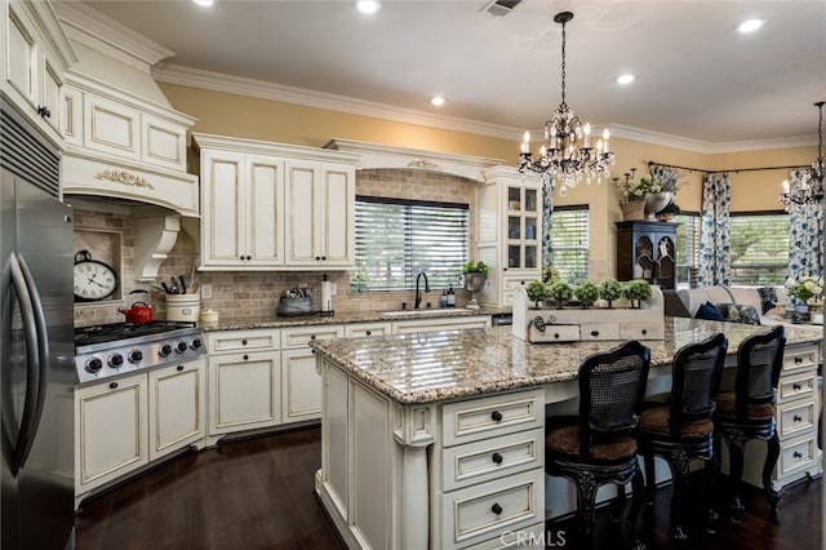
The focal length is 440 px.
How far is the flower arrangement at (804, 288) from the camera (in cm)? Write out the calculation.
Endpoints: (786, 289), (823, 289)
True span ≈ 39.1 cm
Apparent span = 823 - 786 = 37 px
Depth = focal length · true span / apparent span = 440 · 39.1 / 37 = 465.0 cm
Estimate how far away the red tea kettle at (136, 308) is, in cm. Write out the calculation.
Endpoints: (118, 310), (154, 310)
True span ≈ 26.2 cm
Apparent span = 154 - 118 = 36 px
Depth = focal length · true span / apparent span = 440 · 26.2 / 36 = 320.2 cm
